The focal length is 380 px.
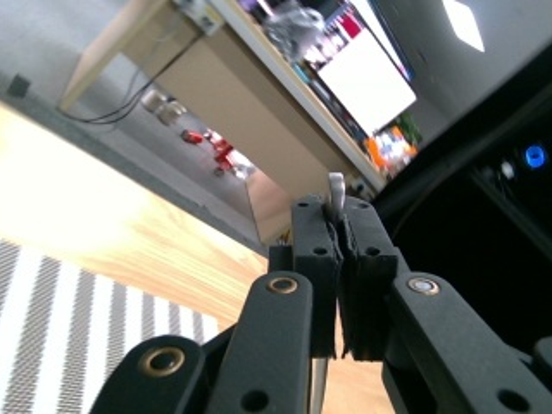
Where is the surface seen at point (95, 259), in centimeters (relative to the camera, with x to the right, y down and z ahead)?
(-12.0, 3.5, 25.6)

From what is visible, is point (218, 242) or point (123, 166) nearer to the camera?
point (218, 242)

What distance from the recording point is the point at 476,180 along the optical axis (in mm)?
1369

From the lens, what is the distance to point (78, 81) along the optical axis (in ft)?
4.911

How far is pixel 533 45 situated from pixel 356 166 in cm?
253.4

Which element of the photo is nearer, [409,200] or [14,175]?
[14,175]

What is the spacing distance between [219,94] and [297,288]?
60.87 inches

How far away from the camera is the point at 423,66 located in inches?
197.30

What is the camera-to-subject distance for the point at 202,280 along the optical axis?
1.097 feet

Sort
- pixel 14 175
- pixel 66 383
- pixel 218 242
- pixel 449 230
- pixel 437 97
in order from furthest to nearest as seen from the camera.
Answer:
pixel 437 97
pixel 449 230
pixel 218 242
pixel 14 175
pixel 66 383

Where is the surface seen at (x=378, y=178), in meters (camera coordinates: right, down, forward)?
(0.540, -0.149, 1.939)

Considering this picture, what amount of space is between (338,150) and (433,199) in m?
0.536

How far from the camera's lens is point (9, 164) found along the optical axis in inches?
9.83

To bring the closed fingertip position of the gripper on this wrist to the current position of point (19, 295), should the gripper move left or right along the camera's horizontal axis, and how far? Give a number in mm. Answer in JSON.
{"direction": "left", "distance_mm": 149}

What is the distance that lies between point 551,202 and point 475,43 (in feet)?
10.784

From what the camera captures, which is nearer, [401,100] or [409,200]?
[409,200]

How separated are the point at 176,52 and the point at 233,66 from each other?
0.211 meters

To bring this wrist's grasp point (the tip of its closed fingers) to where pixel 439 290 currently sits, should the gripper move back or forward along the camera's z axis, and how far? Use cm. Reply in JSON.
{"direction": "back", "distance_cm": 4.4}

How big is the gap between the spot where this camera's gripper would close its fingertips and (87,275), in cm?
19.1

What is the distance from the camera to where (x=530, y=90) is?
48.98 inches

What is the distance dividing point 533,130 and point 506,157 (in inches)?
5.05

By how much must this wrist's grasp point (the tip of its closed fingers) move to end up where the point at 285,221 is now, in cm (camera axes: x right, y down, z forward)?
(4.0, 7.5, 198.7)

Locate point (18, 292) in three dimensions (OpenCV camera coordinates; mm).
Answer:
(-134, 45, 202)

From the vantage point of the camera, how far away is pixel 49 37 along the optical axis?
68.34 inches

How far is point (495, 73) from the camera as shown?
150.53 inches

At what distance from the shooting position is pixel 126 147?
167.1 centimetres

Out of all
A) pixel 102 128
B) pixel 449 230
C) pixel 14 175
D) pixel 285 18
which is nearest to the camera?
pixel 14 175
